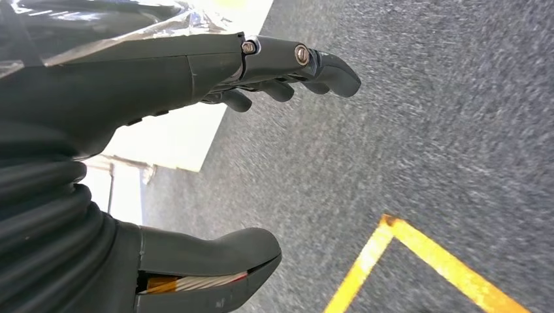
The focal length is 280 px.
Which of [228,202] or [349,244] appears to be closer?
[349,244]

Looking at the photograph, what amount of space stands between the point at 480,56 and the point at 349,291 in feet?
1.752

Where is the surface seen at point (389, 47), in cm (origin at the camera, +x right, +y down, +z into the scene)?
(27.3, -26.3, 68.8)

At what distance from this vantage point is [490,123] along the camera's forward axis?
0.483 m

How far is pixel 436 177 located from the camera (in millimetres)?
529

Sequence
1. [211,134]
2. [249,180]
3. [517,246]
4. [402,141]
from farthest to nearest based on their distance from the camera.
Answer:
[211,134] > [249,180] > [402,141] > [517,246]

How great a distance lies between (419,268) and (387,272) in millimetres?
62

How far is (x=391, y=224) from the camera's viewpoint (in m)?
0.569

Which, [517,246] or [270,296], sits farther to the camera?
[270,296]

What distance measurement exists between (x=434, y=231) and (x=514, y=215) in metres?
0.122

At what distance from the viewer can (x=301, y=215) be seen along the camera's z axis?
0.767 meters

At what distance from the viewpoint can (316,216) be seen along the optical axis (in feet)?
2.379

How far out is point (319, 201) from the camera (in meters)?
0.731

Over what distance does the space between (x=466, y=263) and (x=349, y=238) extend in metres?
0.231

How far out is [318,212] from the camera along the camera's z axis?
0.724 metres

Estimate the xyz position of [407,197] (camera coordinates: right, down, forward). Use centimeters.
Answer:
(25.9, 8.6, 56.0)

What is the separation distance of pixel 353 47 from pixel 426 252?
0.553 m

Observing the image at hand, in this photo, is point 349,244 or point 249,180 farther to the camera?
point 249,180

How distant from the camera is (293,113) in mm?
912

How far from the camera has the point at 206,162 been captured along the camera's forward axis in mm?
1335

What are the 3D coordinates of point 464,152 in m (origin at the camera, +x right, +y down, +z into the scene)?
(0.336, -0.002, 0.503)

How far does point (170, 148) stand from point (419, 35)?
1202 mm

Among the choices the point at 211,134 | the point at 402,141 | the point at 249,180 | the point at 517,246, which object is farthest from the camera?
the point at 211,134
